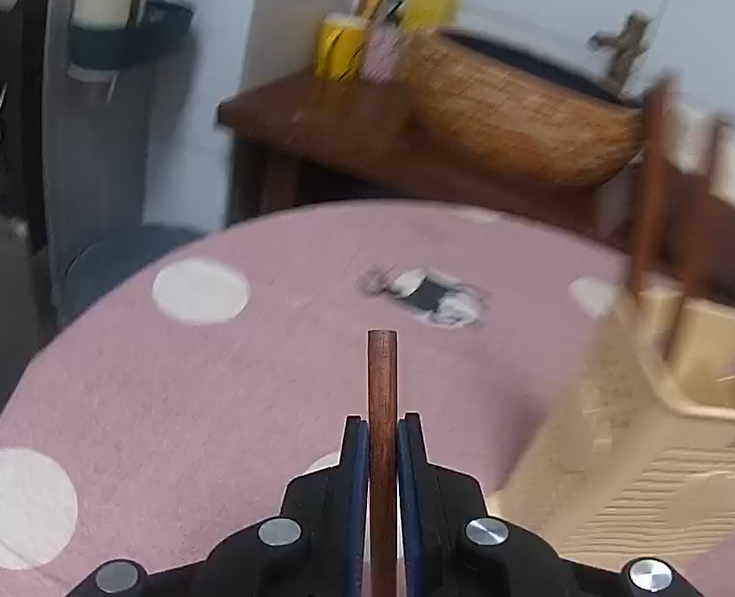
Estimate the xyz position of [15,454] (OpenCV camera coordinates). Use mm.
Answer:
(-191, 84, 231)

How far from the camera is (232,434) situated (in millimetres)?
285

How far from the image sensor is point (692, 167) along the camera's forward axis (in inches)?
21.09

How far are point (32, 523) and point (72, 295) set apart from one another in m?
0.57

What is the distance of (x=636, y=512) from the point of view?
0.20m

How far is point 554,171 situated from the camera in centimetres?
65.4

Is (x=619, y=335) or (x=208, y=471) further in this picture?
(x=208, y=471)

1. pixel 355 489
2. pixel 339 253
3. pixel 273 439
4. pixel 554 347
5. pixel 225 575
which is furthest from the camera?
pixel 339 253

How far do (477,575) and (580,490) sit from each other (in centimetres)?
14.1

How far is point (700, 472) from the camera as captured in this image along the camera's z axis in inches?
6.88

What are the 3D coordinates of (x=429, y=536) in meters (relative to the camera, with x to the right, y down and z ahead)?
(0.010, 0.041, 0.083)

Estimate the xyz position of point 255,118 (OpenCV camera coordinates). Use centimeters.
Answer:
(-15.2, -24.2, 67.3)

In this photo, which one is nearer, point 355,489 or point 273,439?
point 355,489

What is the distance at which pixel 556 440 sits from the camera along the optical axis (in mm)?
223

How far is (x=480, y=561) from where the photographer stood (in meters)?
0.07

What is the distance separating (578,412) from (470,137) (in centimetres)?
52.5

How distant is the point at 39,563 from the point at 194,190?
0.75 meters

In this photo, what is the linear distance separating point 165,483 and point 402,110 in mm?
719

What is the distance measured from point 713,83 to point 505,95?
602 mm

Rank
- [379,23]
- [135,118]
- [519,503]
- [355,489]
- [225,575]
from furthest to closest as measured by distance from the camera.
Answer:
[379,23], [135,118], [519,503], [355,489], [225,575]

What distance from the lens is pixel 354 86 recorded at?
2.866 feet

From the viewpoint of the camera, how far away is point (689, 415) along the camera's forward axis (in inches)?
5.92

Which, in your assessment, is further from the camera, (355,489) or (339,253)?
(339,253)
